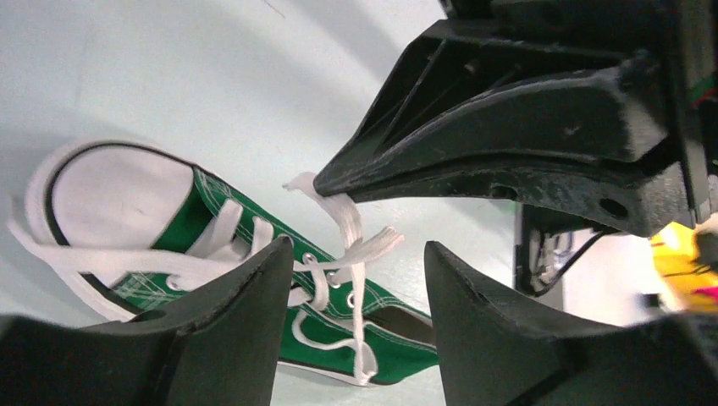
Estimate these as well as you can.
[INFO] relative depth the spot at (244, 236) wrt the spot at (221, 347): 11.5 cm
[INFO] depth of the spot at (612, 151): 8.1 cm
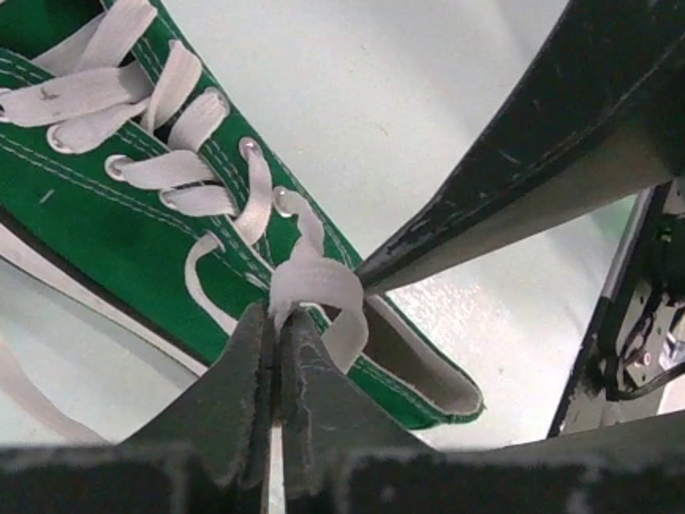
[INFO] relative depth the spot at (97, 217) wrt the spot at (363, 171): -12.5 cm
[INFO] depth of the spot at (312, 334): 12.3 cm
